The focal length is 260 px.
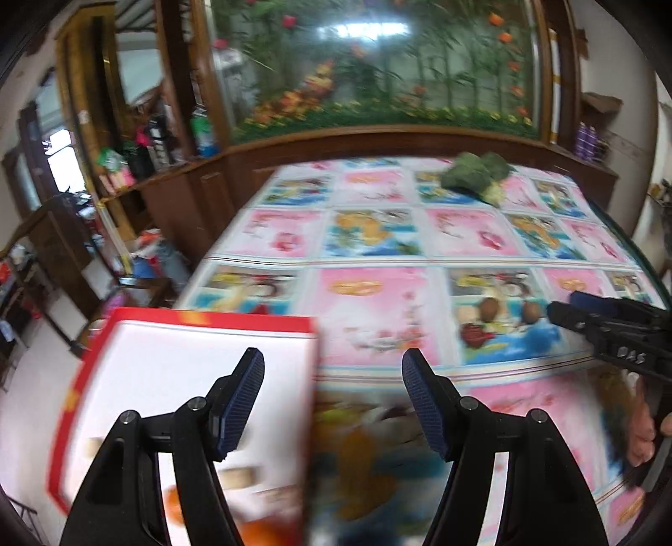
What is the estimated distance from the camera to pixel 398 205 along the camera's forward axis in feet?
1.299

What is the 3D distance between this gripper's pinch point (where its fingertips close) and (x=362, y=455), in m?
0.088

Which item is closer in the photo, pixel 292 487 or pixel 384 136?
pixel 292 487

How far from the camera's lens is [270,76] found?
36.76 inches

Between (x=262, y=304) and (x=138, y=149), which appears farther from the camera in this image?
(x=138, y=149)

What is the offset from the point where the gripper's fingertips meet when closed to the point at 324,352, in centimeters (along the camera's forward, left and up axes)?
(8.9, 0.7, -2.4)

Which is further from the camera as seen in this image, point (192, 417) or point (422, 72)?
point (422, 72)

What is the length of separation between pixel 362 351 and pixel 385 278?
93 millimetres

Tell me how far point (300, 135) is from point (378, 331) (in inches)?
45.14

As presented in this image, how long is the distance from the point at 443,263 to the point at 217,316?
24.6cm

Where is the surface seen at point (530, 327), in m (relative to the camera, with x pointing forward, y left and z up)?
(0.199, -0.194, -0.042)

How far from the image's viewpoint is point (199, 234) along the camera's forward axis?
136.7 centimetres

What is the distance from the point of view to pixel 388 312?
241 mm

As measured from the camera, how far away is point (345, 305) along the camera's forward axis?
0.841 feet

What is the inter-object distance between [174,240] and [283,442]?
163.7cm

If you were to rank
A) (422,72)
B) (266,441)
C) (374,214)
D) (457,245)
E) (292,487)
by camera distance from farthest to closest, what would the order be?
1. (422,72)
2. (374,214)
3. (457,245)
4. (266,441)
5. (292,487)

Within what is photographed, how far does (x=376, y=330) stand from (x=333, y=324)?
4.1 cm

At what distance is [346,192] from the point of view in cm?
45.0

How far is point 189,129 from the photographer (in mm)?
1070

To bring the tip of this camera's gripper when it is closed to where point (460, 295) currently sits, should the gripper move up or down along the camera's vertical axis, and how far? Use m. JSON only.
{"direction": "up", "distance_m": 0.023}

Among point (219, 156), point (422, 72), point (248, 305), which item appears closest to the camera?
point (248, 305)

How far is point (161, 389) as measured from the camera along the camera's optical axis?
0.605ft

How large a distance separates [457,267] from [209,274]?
0.985ft

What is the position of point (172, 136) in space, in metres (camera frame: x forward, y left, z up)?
(1.231, 1.033, 0.950)

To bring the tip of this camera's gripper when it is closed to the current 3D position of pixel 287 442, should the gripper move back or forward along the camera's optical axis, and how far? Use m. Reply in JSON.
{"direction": "forward", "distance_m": 0.026}

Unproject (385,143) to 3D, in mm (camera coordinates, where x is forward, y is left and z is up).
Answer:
(1065, -242, 658)

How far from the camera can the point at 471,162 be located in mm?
375
